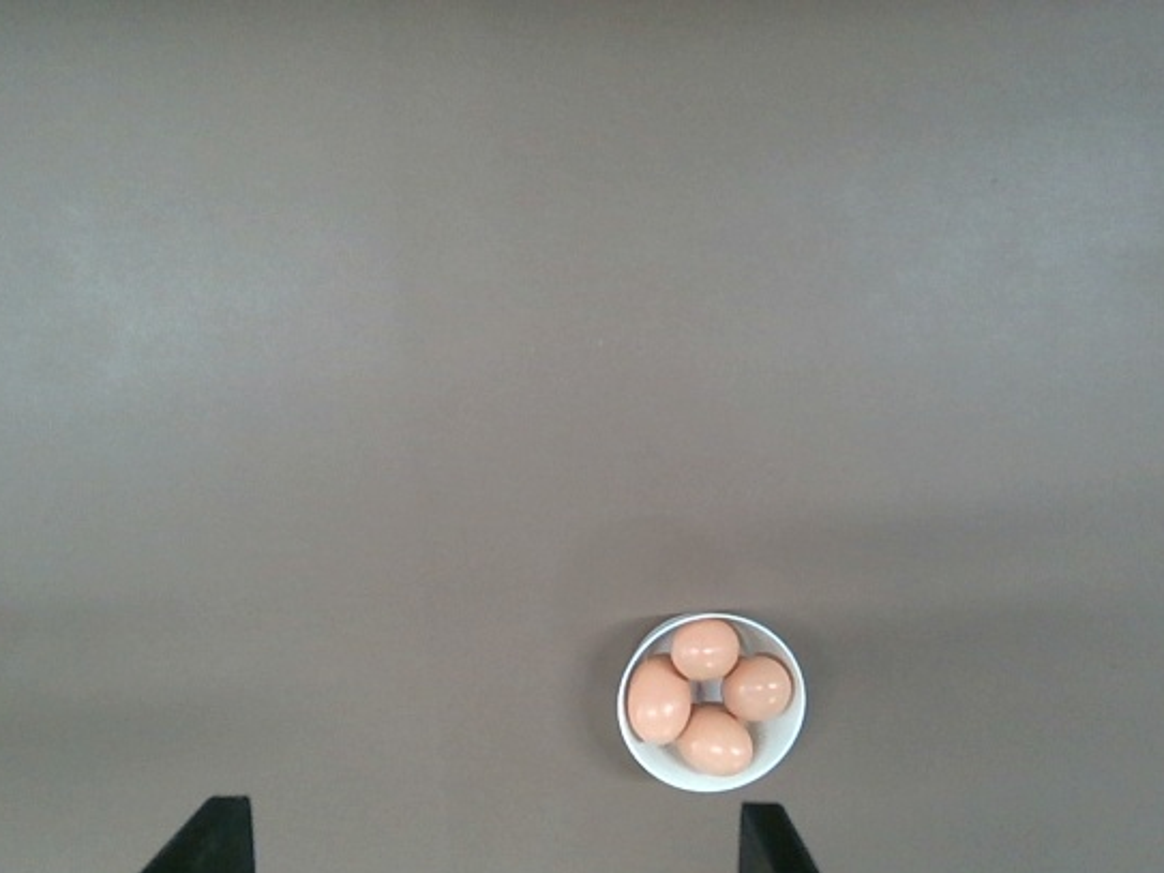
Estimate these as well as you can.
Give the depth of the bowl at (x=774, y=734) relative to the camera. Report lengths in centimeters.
Depth: 52.8 centimeters.
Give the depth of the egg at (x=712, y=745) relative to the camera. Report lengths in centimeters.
Depth: 51.4 centimeters.
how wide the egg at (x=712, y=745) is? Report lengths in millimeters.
About 45 millimeters, judging by the image.
